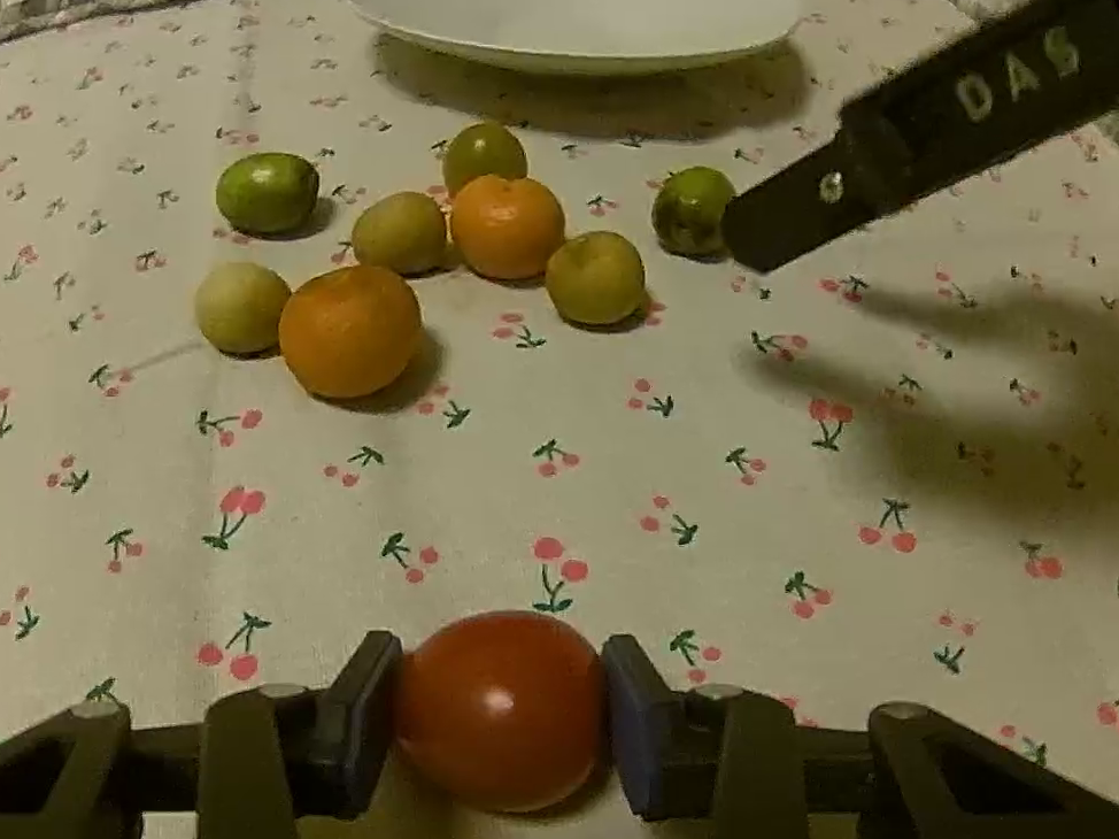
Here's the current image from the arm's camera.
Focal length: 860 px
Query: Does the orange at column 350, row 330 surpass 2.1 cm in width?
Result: Yes
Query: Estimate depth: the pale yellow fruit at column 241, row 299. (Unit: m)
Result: 0.217 m
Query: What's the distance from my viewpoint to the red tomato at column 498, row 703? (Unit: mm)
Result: 128 mm
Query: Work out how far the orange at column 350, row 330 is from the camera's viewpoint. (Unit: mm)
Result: 202 mm
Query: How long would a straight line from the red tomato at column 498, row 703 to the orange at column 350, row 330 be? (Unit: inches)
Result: 4.2 in
